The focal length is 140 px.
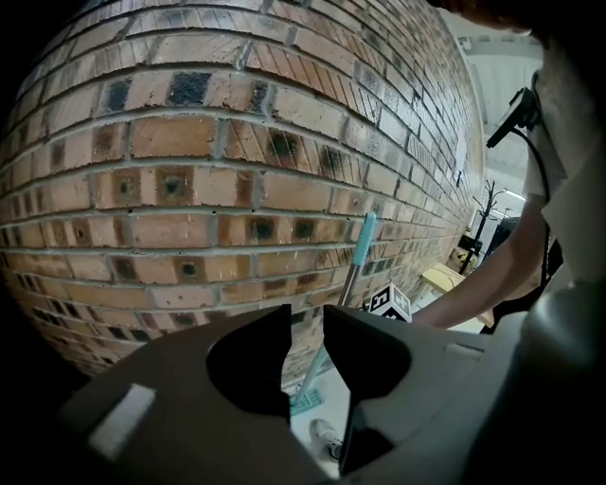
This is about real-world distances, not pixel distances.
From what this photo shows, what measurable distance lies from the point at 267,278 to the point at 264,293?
0.126 feet

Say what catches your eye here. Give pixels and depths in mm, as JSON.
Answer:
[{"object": "brick wall", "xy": [189, 189], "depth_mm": 142}]

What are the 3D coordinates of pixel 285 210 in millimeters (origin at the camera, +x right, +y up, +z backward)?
(-30, 42, -212)

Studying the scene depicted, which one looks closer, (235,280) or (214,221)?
(214,221)

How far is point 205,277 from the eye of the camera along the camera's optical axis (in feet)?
0.641

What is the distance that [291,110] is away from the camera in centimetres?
15.1

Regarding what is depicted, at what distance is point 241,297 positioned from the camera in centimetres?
24.3

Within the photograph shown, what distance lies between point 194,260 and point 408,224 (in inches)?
22.49

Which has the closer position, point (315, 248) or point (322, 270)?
point (315, 248)

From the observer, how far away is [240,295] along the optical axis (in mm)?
239

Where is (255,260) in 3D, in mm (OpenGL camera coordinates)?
(-81, -35, -224)

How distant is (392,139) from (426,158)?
21.2cm

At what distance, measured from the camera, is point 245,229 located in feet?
0.645

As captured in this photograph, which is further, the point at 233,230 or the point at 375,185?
the point at 375,185

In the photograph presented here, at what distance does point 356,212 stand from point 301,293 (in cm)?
21.3

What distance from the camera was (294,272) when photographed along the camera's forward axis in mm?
273

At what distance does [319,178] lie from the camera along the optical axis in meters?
0.214

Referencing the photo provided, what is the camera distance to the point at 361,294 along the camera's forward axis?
460 mm
